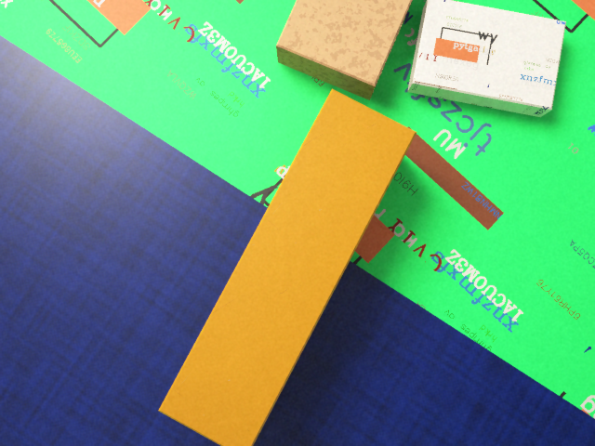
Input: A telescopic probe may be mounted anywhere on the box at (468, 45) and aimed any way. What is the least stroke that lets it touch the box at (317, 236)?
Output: 3.0 cm
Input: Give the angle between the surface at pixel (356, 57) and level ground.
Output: 0 deg
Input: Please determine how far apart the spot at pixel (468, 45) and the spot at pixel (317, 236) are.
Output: 12.7 cm
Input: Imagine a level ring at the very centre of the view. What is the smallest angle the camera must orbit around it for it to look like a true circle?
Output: 5 deg
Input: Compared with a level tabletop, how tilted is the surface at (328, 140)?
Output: 0 deg
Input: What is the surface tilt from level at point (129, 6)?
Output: 0 deg
